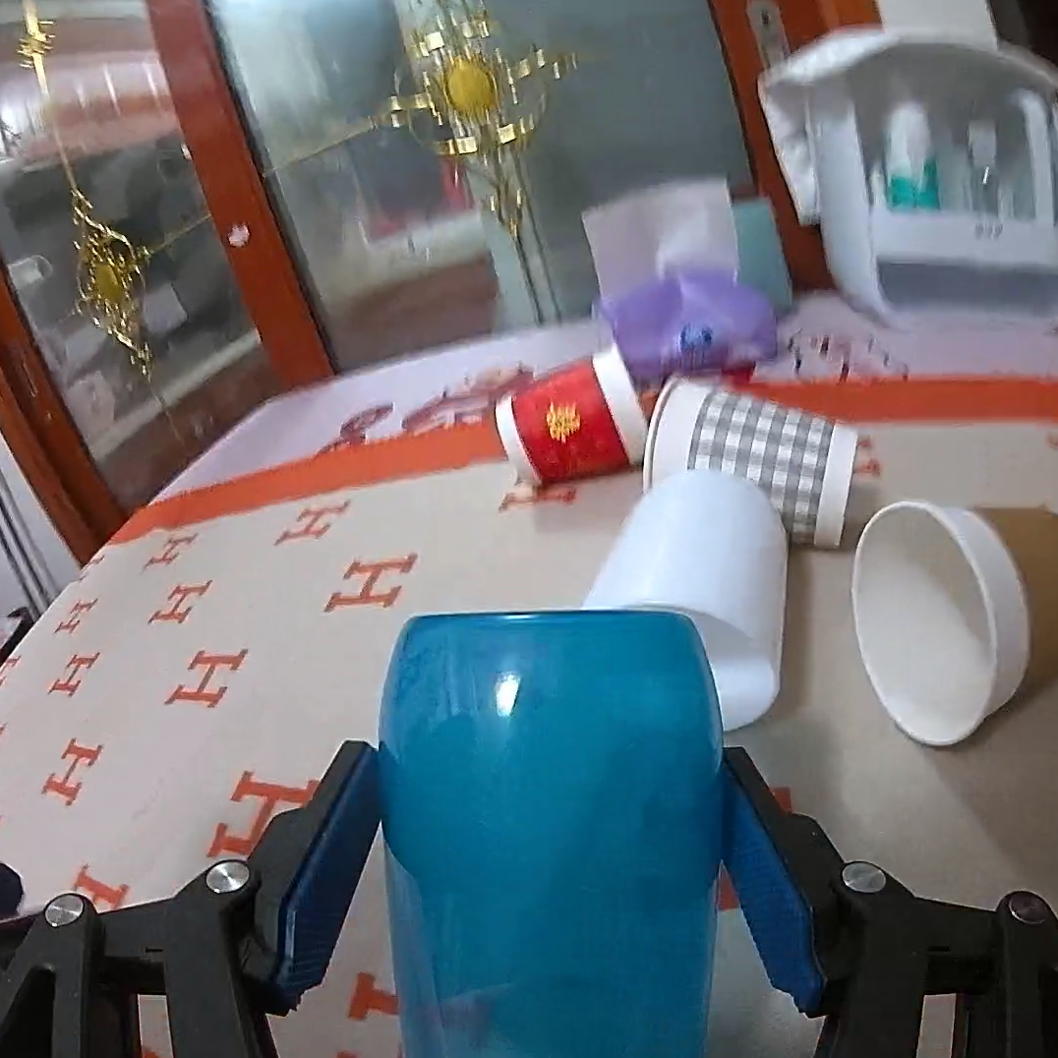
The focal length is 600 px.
What depth does the camera see the red cup near (568, 425) at? I need it in centimetres.
31.6 cm
depth check: the translucent blue cup near (547, 749) vs the white cup near (705, 550), which is farther
the white cup
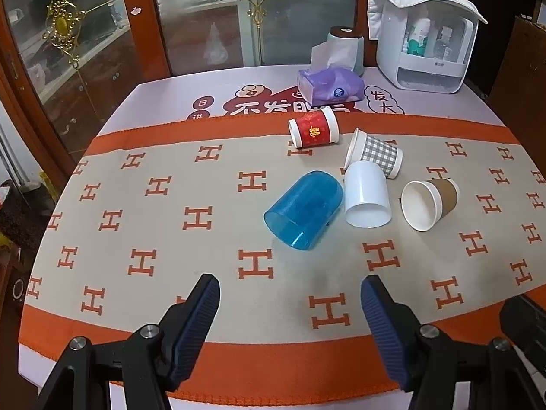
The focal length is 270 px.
What depth does the camera see the purple tissue pack near (332, 85) at? I need it in centimetres.
56.3 cm
depth check: the white plastic cup near (366, 197) vs the red paper cup near (315, 129), which is farther
the red paper cup
